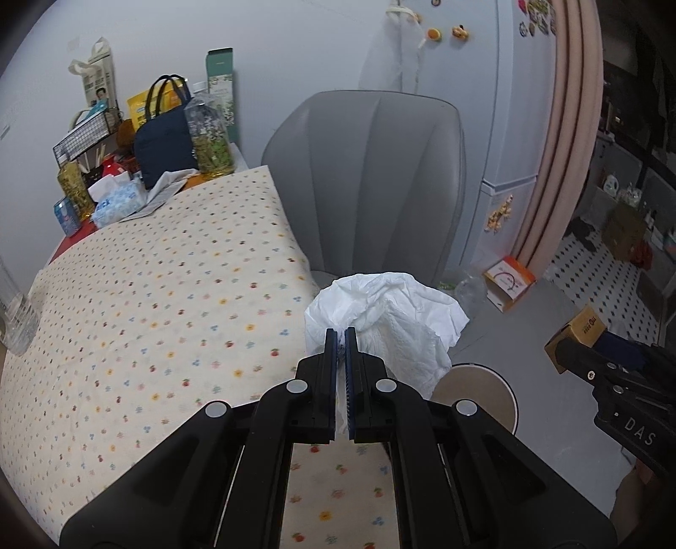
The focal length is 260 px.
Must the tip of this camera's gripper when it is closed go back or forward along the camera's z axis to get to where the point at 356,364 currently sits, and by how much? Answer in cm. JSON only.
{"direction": "back", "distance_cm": 4.2}

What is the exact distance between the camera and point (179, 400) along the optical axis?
17.3cm

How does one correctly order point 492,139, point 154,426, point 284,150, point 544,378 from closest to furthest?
point 154,426 → point 284,150 → point 492,139 → point 544,378

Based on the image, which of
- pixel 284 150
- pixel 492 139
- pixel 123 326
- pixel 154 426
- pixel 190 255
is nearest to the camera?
pixel 154 426

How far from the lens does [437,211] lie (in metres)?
0.387

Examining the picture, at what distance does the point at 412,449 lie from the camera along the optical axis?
4.8 cm

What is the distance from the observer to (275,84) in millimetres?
761

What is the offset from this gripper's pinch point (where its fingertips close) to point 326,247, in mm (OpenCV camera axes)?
(-28, -94, 536)

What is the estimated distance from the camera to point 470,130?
2.409ft

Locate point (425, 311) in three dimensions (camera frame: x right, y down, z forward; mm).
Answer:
(43, 20, 122)

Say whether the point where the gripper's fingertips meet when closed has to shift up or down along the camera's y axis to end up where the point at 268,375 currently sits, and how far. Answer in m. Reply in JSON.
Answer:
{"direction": "down", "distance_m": 0.051}

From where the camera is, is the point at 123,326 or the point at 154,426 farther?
the point at 123,326

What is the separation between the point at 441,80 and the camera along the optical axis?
71.3 cm

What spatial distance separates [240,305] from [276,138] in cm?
46.6

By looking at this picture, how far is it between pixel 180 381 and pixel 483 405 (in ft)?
2.147

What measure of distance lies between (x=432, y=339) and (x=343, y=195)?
0.504 meters

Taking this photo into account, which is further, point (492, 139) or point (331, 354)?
point (492, 139)

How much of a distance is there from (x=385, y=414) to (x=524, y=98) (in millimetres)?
1001

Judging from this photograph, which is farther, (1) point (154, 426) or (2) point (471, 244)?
(2) point (471, 244)

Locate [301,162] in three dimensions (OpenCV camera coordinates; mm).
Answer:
(-85, -251, 565)

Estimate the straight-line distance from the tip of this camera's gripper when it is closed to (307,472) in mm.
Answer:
106

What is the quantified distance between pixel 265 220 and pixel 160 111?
22.19 inches

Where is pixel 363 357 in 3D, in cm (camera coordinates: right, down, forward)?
(1.0, 3.3, 9.4)

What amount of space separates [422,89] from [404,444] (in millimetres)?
1121

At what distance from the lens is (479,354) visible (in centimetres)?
92.4

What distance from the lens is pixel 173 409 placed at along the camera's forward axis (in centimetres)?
16.6

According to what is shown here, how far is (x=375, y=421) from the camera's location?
6.3 centimetres
